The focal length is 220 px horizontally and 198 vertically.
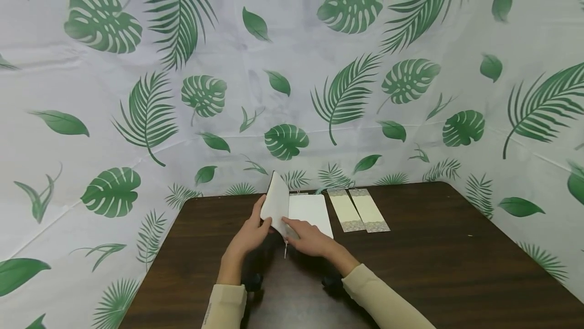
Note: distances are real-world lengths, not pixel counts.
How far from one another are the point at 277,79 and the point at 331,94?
0.166m

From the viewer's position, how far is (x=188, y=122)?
0.693m

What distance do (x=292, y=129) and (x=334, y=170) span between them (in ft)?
0.804

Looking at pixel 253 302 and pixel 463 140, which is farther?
pixel 463 140

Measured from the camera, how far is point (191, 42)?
56.5 cm

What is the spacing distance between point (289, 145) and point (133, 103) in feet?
1.482

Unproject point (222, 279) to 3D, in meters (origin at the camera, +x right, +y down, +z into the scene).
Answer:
(-0.135, 0.255, 0.438)

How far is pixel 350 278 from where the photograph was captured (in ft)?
1.480

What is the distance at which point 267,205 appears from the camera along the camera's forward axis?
0.611 meters

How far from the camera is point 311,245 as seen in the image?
0.517 metres

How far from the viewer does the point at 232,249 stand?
481 millimetres

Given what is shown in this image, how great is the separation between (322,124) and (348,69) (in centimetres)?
18.4

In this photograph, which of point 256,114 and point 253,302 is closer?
point 253,302

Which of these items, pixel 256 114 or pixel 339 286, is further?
pixel 256 114

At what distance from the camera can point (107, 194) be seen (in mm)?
531

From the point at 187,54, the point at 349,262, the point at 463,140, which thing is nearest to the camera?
the point at 349,262

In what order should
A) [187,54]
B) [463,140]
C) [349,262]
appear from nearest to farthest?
[349,262] < [187,54] < [463,140]

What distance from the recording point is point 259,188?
2.755ft

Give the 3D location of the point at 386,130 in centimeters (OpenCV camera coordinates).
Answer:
(32.2, -12.7, 72.5)

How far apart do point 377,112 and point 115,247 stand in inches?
32.36

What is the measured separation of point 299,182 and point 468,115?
61.5 cm

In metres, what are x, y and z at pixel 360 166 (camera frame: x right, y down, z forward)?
(0.265, 0.005, 0.811)

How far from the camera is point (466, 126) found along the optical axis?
2.376 feet
